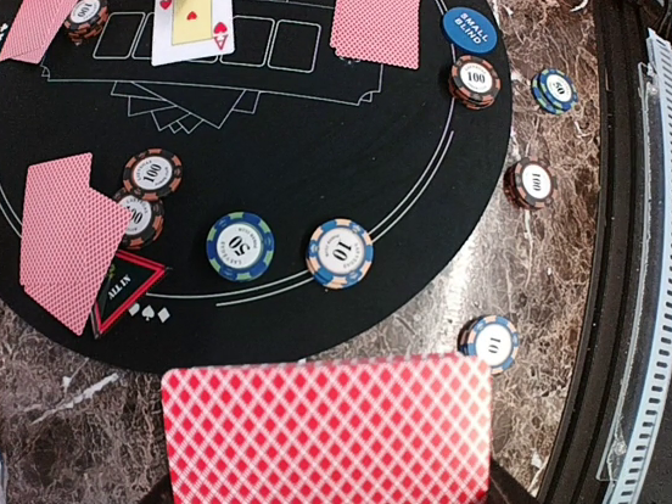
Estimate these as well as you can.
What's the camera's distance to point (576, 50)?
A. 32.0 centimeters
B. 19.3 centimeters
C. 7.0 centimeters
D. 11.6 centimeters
A.
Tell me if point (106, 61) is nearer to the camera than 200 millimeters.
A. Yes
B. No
B.
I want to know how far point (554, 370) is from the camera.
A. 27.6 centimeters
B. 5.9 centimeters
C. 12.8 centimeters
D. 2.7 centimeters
A.
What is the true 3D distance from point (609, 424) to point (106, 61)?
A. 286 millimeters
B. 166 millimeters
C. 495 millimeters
C.
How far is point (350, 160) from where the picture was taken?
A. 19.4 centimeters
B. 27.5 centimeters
B.
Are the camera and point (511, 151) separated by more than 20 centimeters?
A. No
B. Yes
B.
